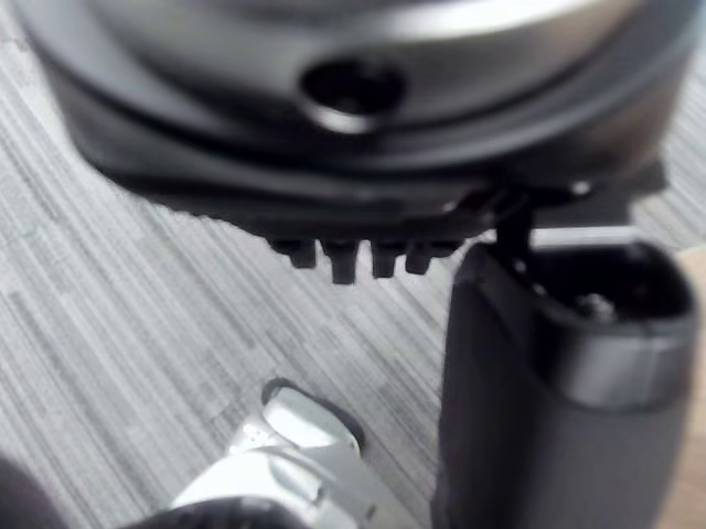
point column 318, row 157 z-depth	5.6cm
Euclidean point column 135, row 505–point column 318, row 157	66.5cm
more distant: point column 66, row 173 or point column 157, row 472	point column 66, row 173
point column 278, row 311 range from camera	62.0cm
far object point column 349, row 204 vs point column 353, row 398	point column 353, row 398
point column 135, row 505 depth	49.8cm
